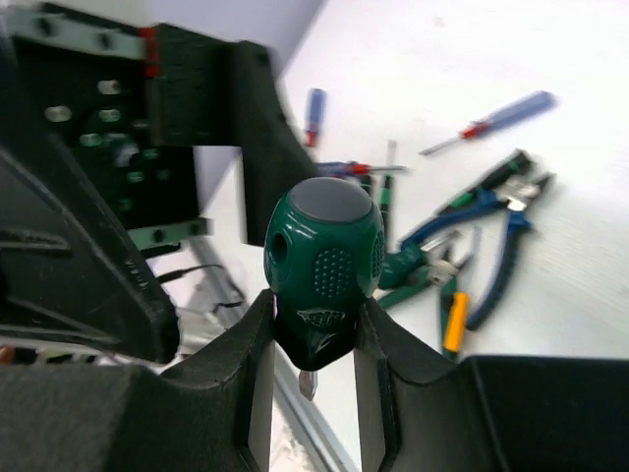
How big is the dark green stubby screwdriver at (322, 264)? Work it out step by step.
Real size ≈ 6.2 cm
Edges: (309, 372), (333, 178)
Size in pixels = √((333 - 309)² + (372 - 178)²) = 195 px
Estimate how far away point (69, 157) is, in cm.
9.9
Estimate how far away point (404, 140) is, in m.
0.457
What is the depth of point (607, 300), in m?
0.275
